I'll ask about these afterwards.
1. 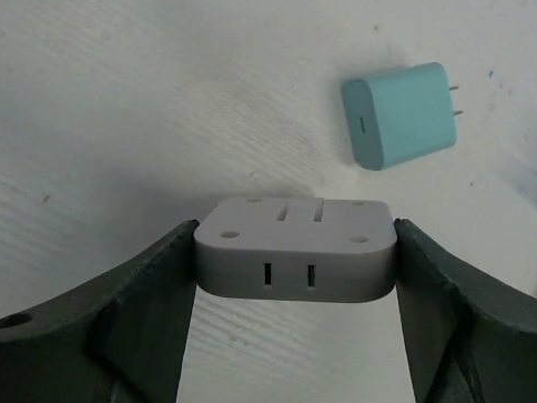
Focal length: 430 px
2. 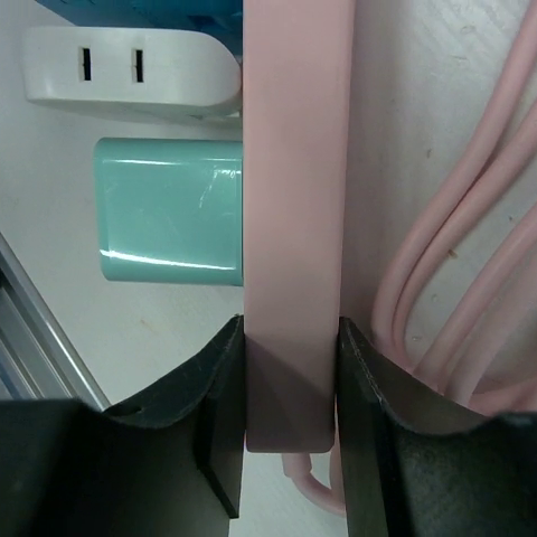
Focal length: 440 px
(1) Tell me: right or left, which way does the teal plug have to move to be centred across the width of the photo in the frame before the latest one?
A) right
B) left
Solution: B
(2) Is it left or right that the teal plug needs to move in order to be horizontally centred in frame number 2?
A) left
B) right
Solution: B
